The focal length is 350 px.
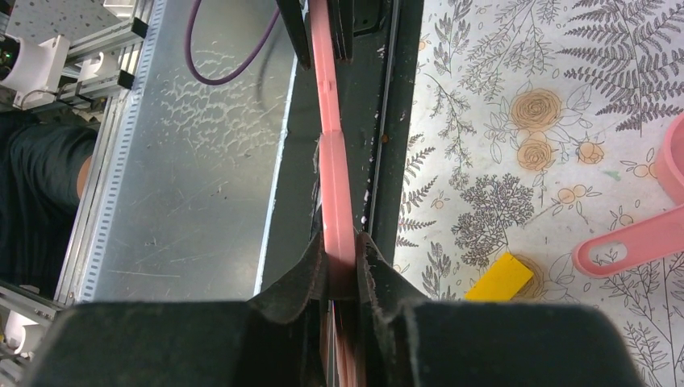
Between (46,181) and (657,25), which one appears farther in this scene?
(46,181)

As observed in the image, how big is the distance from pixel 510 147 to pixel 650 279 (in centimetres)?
13.9

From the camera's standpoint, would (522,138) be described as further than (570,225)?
Yes

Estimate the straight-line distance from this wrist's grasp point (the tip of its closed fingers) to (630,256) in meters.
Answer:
0.193

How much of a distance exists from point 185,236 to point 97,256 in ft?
0.723

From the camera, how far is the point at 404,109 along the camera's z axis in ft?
1.212

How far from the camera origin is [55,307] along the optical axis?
0.570m

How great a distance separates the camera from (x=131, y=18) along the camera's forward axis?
2.132ft

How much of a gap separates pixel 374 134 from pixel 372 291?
30.5cm

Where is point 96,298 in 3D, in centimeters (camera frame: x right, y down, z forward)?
(-39.7, 16.2, 55.1)

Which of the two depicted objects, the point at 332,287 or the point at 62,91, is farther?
the point at 62,91

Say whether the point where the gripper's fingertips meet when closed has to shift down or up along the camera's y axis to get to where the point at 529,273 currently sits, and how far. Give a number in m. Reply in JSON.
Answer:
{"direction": "down", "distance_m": 0.038}

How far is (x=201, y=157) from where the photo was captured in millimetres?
501

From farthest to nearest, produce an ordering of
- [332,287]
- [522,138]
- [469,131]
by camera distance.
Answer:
[469,131]
[522,138]
[332,287]

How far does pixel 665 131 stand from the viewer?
258 millimetres

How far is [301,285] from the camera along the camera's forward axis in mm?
89

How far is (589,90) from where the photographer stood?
0.287m

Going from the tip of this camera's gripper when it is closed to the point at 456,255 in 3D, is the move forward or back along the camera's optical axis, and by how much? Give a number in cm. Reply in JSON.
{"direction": "forward", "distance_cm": 16.0}

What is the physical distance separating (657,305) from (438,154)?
19.8cm

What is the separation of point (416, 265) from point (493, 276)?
0.073 m

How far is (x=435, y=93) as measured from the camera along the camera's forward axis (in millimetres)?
352

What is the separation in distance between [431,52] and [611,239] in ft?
0.796

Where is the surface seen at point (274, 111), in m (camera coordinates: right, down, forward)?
(-0.091, -0.111, 0.449)

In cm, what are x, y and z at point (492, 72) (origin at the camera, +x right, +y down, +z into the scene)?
(14.0, -11.9, 32.9)

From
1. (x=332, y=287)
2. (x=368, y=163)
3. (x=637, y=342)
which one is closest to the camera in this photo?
(x=332, y=287)

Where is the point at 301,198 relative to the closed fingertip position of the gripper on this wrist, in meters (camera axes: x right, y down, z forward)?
(-0.049, -0.017, 0.249)

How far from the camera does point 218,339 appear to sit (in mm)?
33
